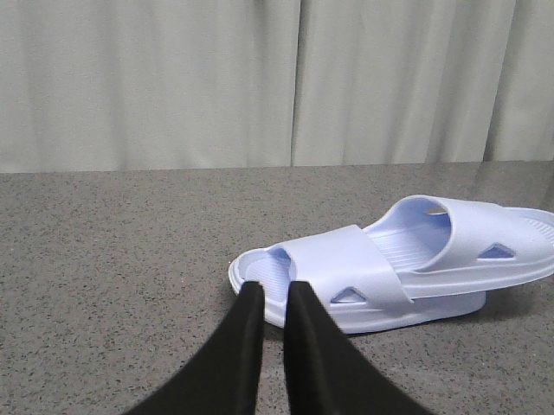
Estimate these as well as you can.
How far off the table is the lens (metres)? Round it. 0.24 metres.
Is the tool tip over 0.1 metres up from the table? Yes.
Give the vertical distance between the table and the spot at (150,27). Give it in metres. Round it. 0.19 metres.
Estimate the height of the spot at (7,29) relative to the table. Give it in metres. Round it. 0.17 metres.
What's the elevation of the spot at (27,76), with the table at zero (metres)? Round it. 0.12 metres.
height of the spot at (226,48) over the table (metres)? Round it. 0.17 metres.
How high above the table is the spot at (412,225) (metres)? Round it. 0.06 metres.
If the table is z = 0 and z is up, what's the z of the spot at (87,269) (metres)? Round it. 0.00 metres.
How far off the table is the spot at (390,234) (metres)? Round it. 0.05 metres.
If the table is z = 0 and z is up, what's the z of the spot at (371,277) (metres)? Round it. 0.05 metres.
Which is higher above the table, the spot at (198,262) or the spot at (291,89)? The spot at (291,89).
